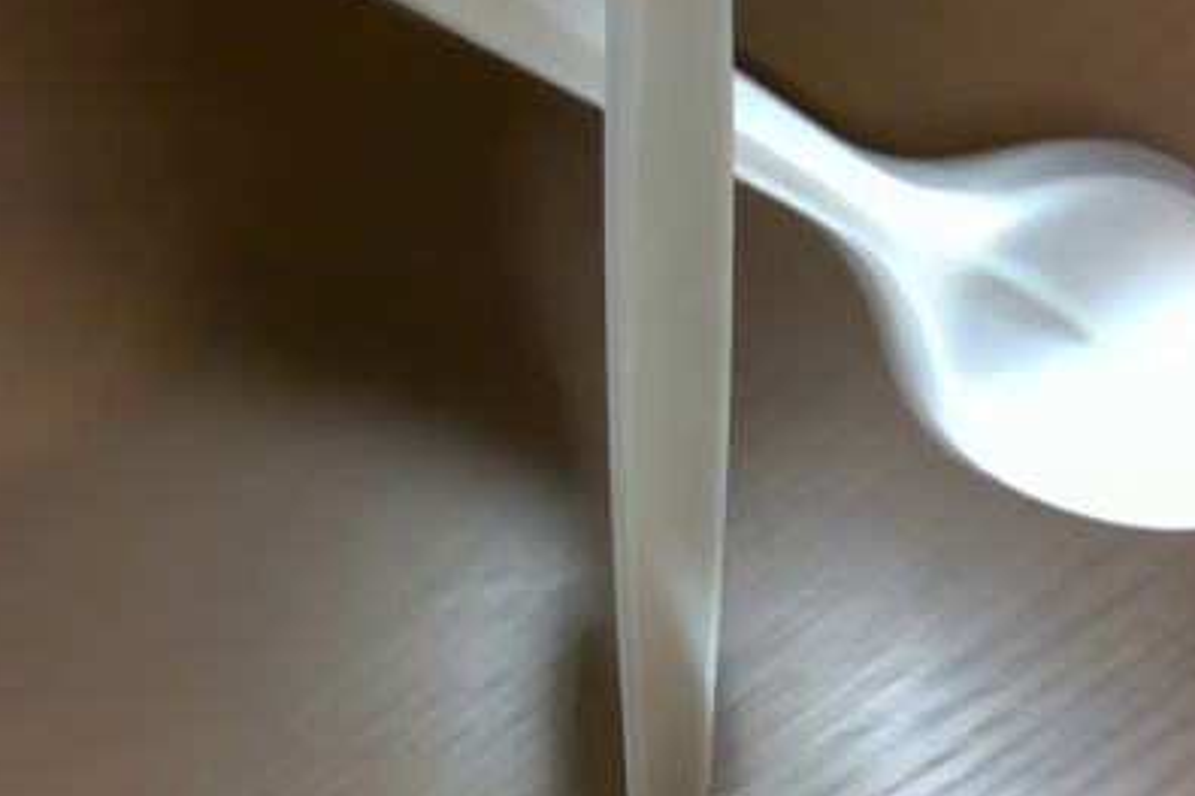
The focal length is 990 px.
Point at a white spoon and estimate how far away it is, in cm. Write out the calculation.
Pixel: (1093, 304)
Endpoints: (997, 477), (1056, 143)
Apparent span = √((1056 - 997)² + (477 - 143)²) = 339 px
True span ≈ 4.1 cm
Depth = focal length · true span / apparent span = 990 · 4.1 / 339 = 12.0 cm
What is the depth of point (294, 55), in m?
0.106
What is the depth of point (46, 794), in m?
0.141
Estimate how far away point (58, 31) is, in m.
0.104
